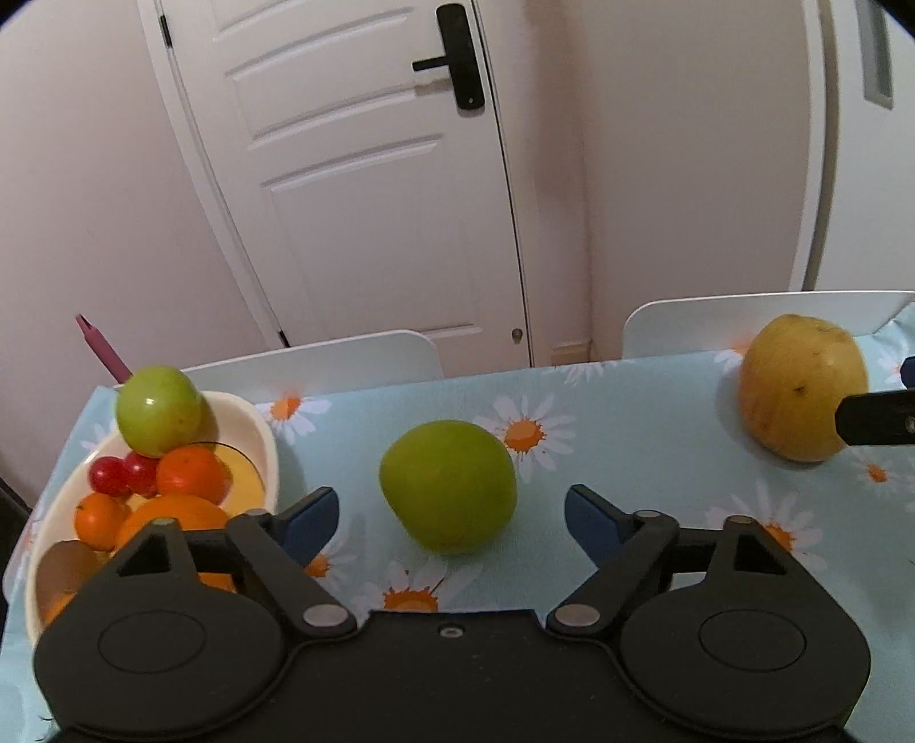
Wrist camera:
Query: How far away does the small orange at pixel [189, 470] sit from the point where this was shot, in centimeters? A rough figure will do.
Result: ~19cm
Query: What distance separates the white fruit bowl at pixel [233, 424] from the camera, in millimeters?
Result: ~222mm
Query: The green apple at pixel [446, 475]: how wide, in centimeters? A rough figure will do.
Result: ~5cm
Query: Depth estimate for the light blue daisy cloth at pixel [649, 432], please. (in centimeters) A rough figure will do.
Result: ~19cm
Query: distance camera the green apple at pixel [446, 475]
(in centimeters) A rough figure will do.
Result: ~14cm
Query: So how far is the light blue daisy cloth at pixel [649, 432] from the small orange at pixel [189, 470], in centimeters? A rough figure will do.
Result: ~23cm
